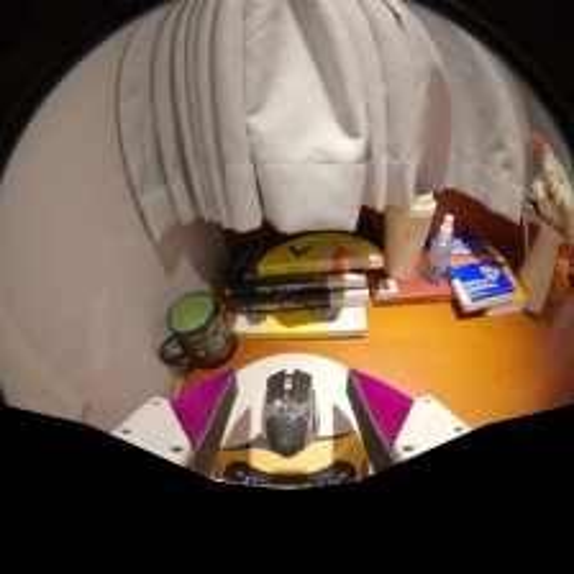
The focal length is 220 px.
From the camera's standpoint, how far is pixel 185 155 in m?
0.235

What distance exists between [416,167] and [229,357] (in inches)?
15.34

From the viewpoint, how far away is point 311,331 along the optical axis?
0.341 metres

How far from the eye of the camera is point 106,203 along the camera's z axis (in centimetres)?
18.5

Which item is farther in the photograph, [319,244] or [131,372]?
[319,244]

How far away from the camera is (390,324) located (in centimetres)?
34.3

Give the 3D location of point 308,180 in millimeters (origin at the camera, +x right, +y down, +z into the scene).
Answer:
(19, -97, 189)

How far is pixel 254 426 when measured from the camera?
0.832ft

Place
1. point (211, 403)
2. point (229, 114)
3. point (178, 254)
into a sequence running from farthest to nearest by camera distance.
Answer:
point (178, 254), point (229, 114), point (211, 403)

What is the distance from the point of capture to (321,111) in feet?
0.530

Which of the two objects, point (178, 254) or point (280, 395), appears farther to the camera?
point (178, 254)

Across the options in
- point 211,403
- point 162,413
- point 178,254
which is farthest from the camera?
point 178,254

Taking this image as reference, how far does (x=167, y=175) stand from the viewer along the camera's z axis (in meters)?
0.260

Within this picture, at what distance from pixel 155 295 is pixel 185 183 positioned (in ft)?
0.558

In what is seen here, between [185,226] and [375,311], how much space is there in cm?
36.7

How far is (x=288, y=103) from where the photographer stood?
0.162m

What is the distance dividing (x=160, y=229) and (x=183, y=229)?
8.1 centimetres

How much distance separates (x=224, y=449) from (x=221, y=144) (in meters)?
0.360

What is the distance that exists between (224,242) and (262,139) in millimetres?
357

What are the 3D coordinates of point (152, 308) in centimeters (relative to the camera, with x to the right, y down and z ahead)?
(-19.5, 3.2, 28.0)

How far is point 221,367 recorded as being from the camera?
1.098ft

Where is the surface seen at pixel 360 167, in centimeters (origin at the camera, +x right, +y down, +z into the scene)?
(6.6, -10.8, 17.7)
